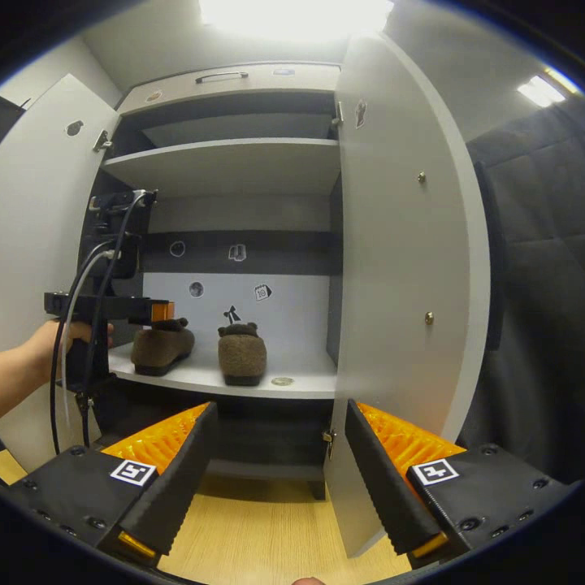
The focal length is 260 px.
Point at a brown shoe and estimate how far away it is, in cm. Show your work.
Position in the image: (240, 346)
Endpoints: (218, 354), (266, 354)
Size in pixels = 266 - 218 = 48 px
Real size: about 7.4 cm
Distance from the camera = focal length * real size / size in pixels = 260 * 7.4 / 48 = 40.1 cm
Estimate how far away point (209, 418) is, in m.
0.126
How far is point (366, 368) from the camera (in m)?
0.238
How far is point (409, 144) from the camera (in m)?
0.140
